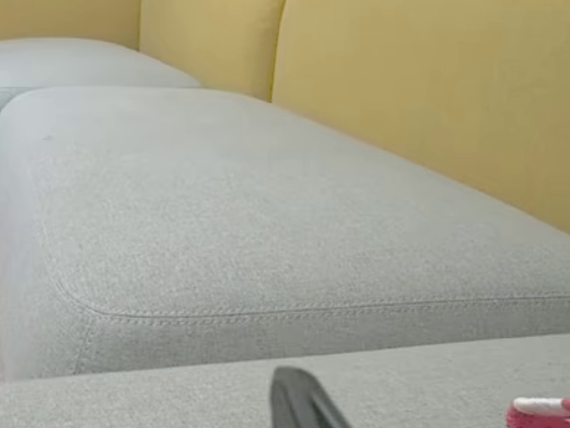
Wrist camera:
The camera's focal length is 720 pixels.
> What depth would a depth sensor at the camera report for point <303, 184>? Roughly is fine. Say it as you would aloud.
Seven hundred eighty-four millimetres.
> which one is more distant point <58, 81> or point <77, 271>
Point <58, 81>.
> Any idea how far point <191, 165> is from point <423, 399>? Roughly is fine. Say it as you would aloud.
Five hundred six millimetres.
> Tell me the distance from the viewpoint to point <191, 165>. Roughly is fine. Say it as you would aloud.
Eight hundred nineteen millimetres.
> Who's closer to the camera, point <263, 122> or point <423, 399>?
Point <423, 399>.
> Find the distance between point <71, 108> and the camera. Roughly is fine. Say it as you would aloud.
One thousand one hundred seventy-five millimetres.
